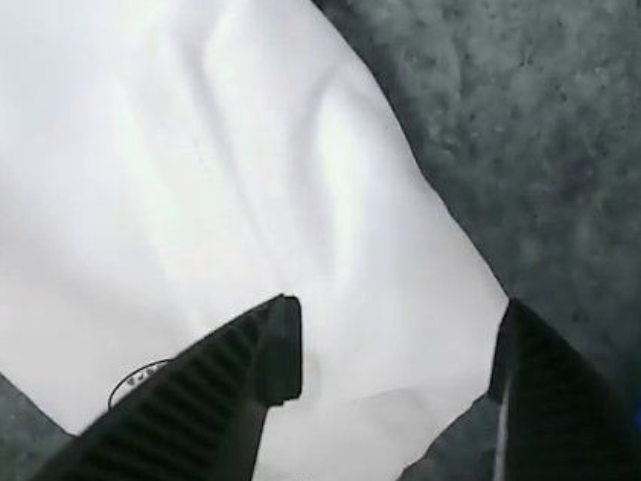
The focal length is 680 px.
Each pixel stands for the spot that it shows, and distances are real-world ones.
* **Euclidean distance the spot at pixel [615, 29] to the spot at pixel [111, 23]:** 13.5 centimetres
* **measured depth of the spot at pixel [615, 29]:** 18.4 centimetres
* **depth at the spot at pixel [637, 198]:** 20.1 centimetres
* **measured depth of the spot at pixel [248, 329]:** 12.1 centimetres
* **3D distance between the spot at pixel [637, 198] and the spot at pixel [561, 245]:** 2.6 centimetres
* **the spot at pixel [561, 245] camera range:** 20.6 centimetres
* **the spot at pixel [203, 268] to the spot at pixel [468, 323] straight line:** 7.8 centimetres
